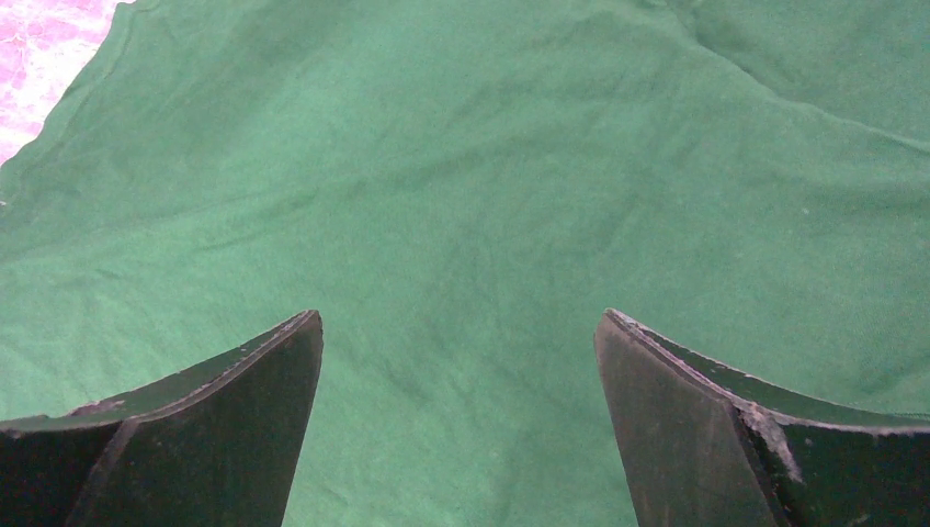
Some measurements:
Give the distance from the end effector fingertips to the green fabric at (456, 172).
(A) 15 centimetres
(B) 9 centimetres
(A) 15 centimetres

